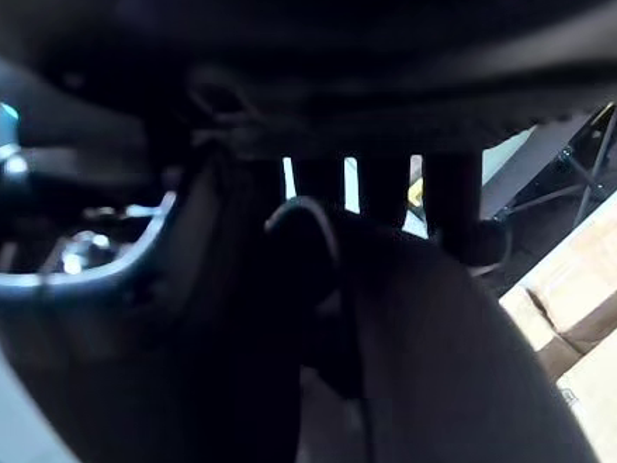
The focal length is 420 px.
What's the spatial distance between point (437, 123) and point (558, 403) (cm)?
6.5
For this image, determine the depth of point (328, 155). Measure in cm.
7.0
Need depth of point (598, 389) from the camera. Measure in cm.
33.9
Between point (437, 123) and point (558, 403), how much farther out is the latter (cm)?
2.5
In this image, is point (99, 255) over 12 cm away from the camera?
no
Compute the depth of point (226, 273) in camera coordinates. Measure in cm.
6.4
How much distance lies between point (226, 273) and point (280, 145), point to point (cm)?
2.1
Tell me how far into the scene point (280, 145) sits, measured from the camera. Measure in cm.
6.6
